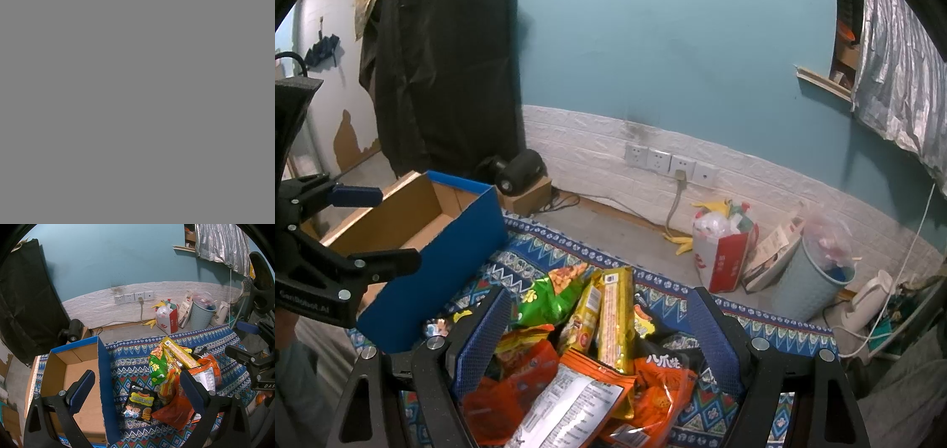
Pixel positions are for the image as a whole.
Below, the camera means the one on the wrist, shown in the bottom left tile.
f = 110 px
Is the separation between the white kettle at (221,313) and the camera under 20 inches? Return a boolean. false
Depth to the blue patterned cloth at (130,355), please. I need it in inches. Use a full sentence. Seen from the camera, the blue patterned cloth at (130,355) lies at a depth of 14.9 inches.
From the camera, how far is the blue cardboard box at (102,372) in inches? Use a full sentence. In this image, the depth of the blue cardboard box at (102,372) is roughly 10.1 inches.
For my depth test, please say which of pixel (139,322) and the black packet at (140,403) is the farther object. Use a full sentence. Of pixel (139,322) and the black packet at (140,403), the more distant from the viewpoint is pixel (139,322).
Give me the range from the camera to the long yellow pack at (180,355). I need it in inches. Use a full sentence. The camera depth at the long yellow pack at (180,355) is 12.4 inches.
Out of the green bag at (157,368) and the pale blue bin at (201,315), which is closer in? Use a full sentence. Of the green bag at (157,368) and the pale blue bin at (201,315), nearest the camera position is the green bag.
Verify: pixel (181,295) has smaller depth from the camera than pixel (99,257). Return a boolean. false
